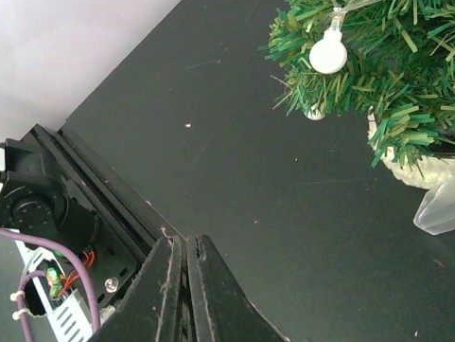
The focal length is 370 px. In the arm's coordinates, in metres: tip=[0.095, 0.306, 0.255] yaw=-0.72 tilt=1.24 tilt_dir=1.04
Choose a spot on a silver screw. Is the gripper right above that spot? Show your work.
Silver screw: at (113, 281)
Spot straight below the gripper: below the image
Gap right in the image ≈ -0.212 m
Gap up in the image ≈ 0.104 m
Image right, in the arm's axes = (cos(yaw), sin(yaw)) = (cos(-0.72), sin(-0.72)) = (0.752, -0.659)
Image up, in the arm's axes = (-sin(yaw), cos(yaw)) = (0.659, 0.752)
Move = gap right × image right + gap up × image up = -0.212 × (0.752, -0.659) + 0.104 × (0.659, 0.752) = (-0.091, 0.218) m
Target = tip + move = (0.095, 0.306) + (-0.091, 0.218) = (0.004, 0.524) m
Distance to move = √((-0.091)² + 0.218²) = 0.236 m
Lined up (within 0.02 m)? 0.236 ≥ 0.02, so no
